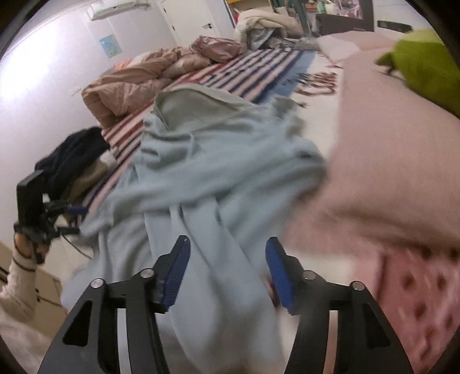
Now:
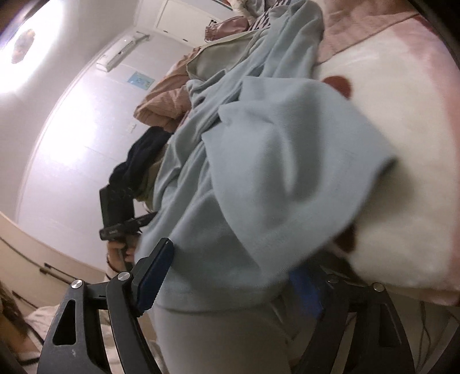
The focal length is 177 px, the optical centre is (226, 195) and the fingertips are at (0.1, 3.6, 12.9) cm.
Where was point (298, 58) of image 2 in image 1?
[272, 224]
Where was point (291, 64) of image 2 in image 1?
[262, 227]
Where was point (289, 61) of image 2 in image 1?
[263, 222]
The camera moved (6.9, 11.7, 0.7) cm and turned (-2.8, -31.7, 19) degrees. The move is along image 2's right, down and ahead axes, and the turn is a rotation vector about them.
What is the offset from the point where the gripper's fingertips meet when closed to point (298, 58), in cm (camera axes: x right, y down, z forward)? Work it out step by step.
Same point in image 1: (272, 224)
Lens distortion: too large to triangulate
Depth by eye ≈ 11.5 cm
Right of the camera ≈ 6.6 cm
Down from the camera ≈ -12.5 cm
From the fingertips = (right, down, depth) - fingertips = (6.6, -12.5, 11.5) - (0.1, 3.6, 12.9) = (6.5, -16.1, -1.4) cm
Between the fingers? no
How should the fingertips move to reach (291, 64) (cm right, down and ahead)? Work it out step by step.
Same point in image 1: (262, 227)
Lens distortion: too large to triangulate
Depth by eye ≈ 11.9 cm
Right of the camera ≈ 5.9 cm
Down from the camera ≈ -11.8 cm
From the fingertips = (right, down, depth) - fingertips = (5.9, -11.8, 11.9) - (0.1, 3.6, 12.9) = (5.8, -15.4, -1.0) cm
Between the fingers? no
